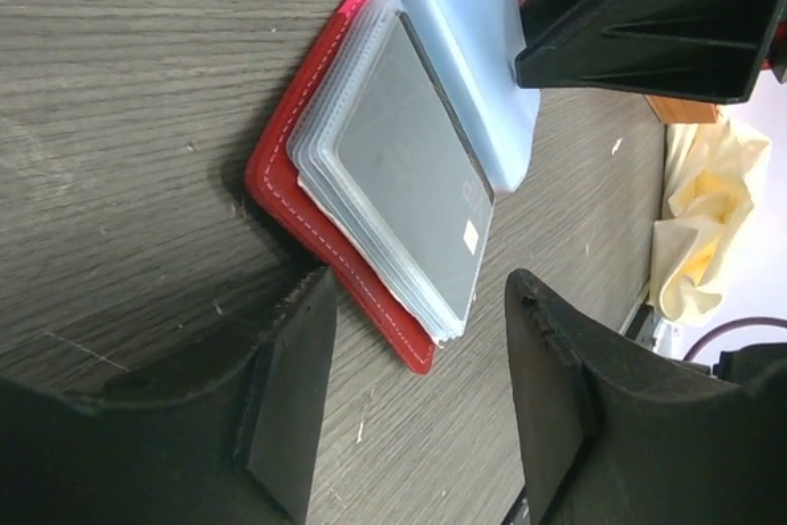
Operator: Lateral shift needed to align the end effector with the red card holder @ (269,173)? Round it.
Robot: 3 cm to the left.
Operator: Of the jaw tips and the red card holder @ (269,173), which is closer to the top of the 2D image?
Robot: The red card holder @ (269,173).
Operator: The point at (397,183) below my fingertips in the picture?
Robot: No.
